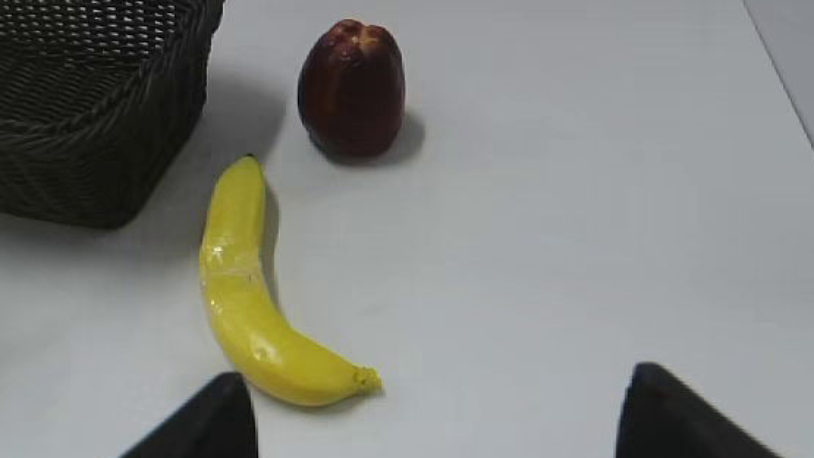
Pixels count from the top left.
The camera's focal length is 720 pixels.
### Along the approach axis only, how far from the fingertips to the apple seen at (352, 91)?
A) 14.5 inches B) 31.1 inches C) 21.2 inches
A

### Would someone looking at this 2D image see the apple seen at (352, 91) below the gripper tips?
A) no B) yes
A

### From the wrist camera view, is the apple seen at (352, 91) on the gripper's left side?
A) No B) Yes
B

